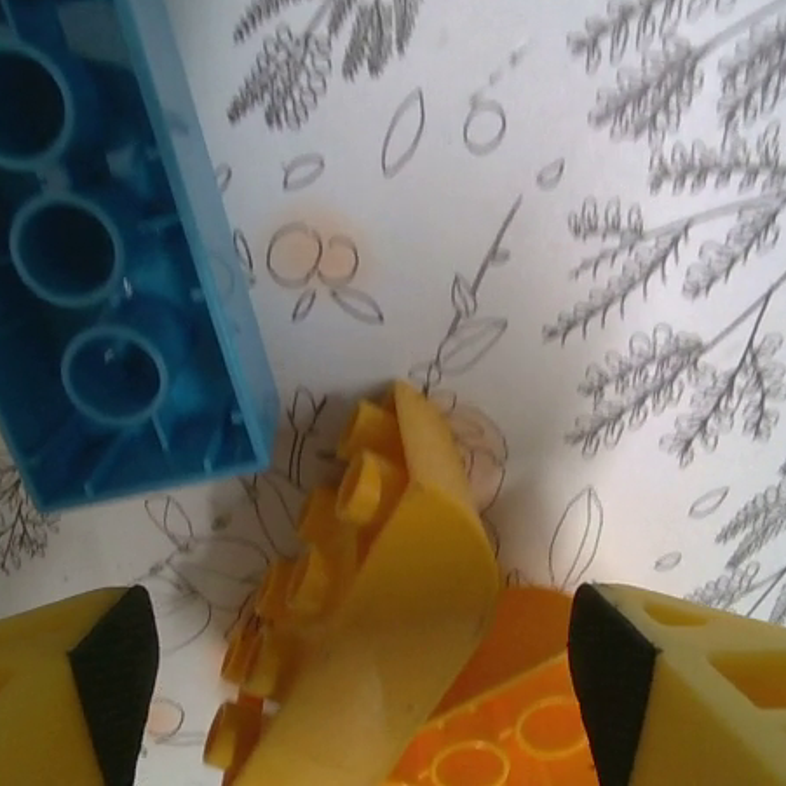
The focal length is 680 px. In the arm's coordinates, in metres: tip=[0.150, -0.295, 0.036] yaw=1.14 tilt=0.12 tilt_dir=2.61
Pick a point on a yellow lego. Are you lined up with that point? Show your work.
Yellow lego: pixel (352, 642)
Spot straight below the gripper: (362, 617)
Gap right in the image ≈ -0.001 m
Gap up in the image ≈ 0.002 m
Image right, in the arm's axes = (cos(yaw), sin(yaw)) = (cos(1.14), sin(1.14)) = (0.418, 0.909)
Image up, in the arm's axes = (-sin(yaw), cos(yaw)) = (-0.909, 0.418)
Move = gap right × image right + gap up × image up = -0.001 × (0.418, 0.909) + 0.002 × (-0.909, 0.418) = (-0.002, 0.000) m
Target = tip + move = (0.150, -0.295) + (-0.002, 0.000) = (0.148, -0.295) m
Length of the move = √((-0.002)² + 0.000²) = 0.002 m
Lined up (within 0.02 m)? 0.002 < 0.02, so yes
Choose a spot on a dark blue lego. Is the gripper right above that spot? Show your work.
Dark blue lego: pixel (16, 84)
Spot straight below the gripper: (362, 617)
Gap right in the image ≈ -0.038 m
Gap up in the image ≈ 0.068 m
Image right, in the arm's axes = (cos(yaw), sin(yaw)) = (cos(1.14), sin(1.14)) = (0.418, 0.909)
Image up, in the arm's axes = (-sin(yaw), cos(yaw)) = (-0.909, 0.418)
Move = gap right × image right + gap up × image up = -0.038 × (0.418, 0.909) + 0.068 × (-0.909, 0.418) = (-0.078, -0.006) m
Target = tip + move = (0.150, -0.295) + (-0.078, -0.006) = (0.072, -0.301) m
Length of the move = √((-0.078)² + (-0.006)²) = 0.078 m
Lined up (within 0.02 m)? 0.078 ≥ 0.02, so no
